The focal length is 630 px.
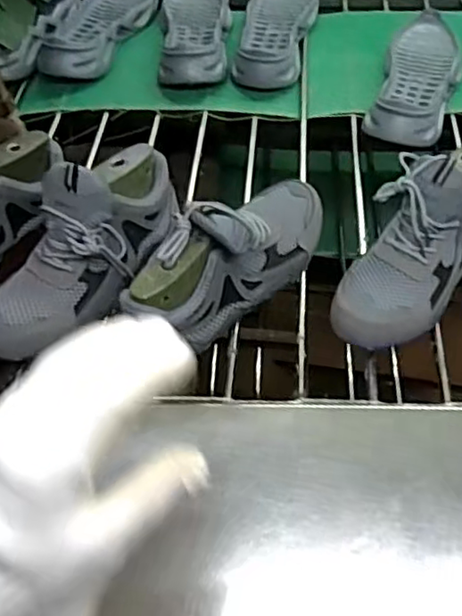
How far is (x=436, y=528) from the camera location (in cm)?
50.7

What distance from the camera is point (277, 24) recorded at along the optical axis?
963mm

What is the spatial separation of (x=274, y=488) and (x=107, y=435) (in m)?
0.24

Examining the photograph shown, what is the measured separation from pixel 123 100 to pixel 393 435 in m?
0.62

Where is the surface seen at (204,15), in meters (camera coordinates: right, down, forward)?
(-0.044, -0.479, 0.998)

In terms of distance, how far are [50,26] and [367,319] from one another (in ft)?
2.28

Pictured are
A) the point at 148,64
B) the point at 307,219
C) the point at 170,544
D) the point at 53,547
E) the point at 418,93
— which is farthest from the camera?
the point at 148,64

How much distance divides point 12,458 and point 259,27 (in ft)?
2.70

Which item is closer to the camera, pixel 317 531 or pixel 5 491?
pixel 5 491

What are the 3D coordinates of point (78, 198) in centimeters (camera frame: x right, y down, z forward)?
(-14.7, -10.7, 61.8)

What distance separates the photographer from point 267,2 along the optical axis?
0.98m

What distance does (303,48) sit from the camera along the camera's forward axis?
0.96 m

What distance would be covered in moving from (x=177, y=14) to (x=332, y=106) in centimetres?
32.7

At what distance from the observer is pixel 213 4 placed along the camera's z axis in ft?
3.29

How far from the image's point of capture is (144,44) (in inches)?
38.02

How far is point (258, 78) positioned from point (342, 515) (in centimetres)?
61.0

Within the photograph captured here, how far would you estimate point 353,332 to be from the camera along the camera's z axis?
1.982 ft

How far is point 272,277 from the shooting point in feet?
2.16

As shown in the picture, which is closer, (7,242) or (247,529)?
(247,529)

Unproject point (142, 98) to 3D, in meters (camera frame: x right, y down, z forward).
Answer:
(-0.130, -0.308, 0.912)

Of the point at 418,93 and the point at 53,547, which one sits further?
the point at 418,93

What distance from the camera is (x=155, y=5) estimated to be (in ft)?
3.29

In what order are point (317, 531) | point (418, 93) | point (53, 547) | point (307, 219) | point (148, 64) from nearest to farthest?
point (53, 547) < point (317, 531) < point (307, 219) < point (418, 93) < point (148, 64)
